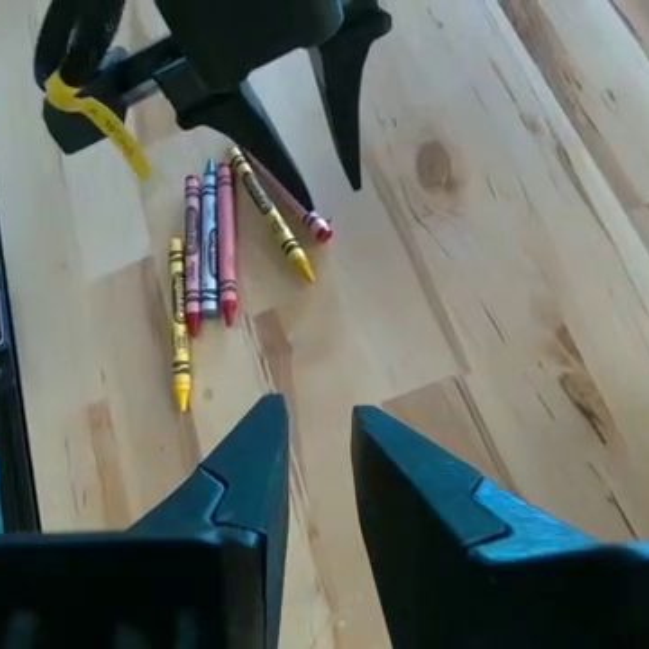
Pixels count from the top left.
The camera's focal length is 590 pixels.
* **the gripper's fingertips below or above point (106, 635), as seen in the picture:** Above.
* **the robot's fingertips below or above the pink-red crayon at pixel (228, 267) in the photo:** Below.
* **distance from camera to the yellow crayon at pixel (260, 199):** 31 cm.
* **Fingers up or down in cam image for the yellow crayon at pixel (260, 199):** Up.
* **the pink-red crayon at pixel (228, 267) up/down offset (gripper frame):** Down 2 cm.
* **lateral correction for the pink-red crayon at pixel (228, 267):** Left.
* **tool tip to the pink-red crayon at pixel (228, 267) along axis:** 20 cm.
